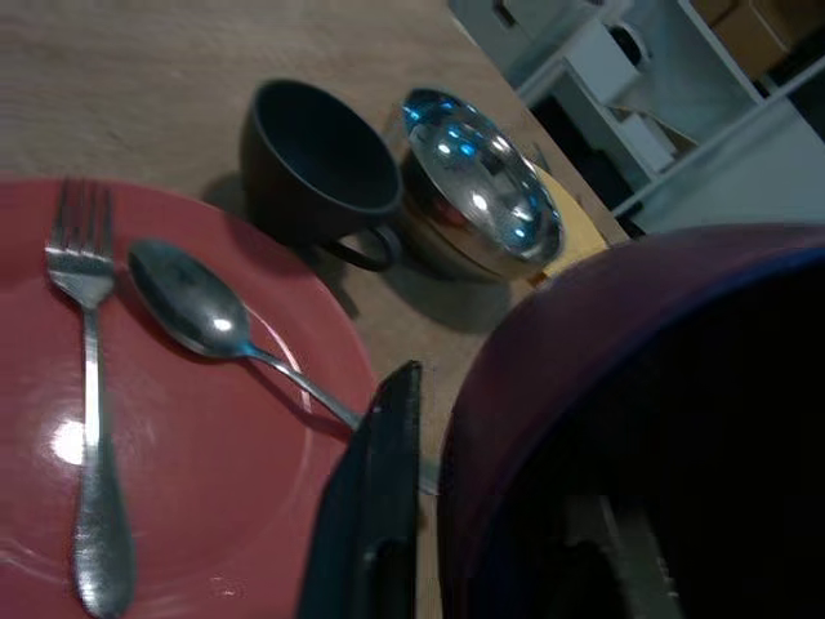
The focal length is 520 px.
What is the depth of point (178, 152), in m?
0.304
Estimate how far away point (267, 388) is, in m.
0.258
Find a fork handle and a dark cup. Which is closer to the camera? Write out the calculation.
Fork handle: pixel (105, 547), depth ≈ 18.1 cm
Dark cup: pixel (351, 173), depth ≈ 33.5 cm
Comparison: 18.1 < 33.5
Closer: fork handle
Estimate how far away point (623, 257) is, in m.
0.081
